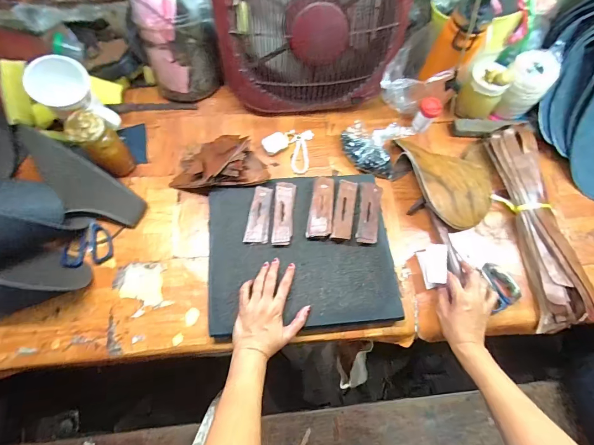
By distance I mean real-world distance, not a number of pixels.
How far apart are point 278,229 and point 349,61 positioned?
0.44m

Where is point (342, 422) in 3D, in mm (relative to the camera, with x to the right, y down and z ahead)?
(104, 462, 744)

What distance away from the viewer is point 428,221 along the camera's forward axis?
66.0cm

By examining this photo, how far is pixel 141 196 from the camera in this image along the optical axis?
643 millimetres

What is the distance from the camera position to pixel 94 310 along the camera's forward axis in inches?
22.34

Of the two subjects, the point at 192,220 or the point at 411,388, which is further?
the point at 411,388

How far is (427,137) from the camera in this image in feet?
2.45

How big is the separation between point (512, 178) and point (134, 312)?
77.4 cm

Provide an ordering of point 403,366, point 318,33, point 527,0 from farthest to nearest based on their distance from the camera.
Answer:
point 403,366 → point 527,0 → point 318,33

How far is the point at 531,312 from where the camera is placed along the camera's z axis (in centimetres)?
58.4

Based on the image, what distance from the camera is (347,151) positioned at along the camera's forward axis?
2.277 feet

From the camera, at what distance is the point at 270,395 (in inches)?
41.55

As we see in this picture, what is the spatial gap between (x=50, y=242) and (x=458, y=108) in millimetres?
905

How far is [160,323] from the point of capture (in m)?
0.57

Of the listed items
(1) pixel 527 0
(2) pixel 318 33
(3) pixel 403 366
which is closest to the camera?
(2) pixel 318 33

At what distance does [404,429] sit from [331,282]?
1.475 ft

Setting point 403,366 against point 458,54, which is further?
point 403,366

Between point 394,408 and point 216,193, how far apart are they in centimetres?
63.7

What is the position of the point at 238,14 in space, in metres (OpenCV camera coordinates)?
(-0.101, -0.359, 0.557)

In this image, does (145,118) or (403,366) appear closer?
(145,118)

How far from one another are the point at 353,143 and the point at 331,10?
0.25 metres

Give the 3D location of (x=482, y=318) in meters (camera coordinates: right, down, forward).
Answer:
(0.310, 0.160, 0.540)

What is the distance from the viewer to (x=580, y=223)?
0.66 meters
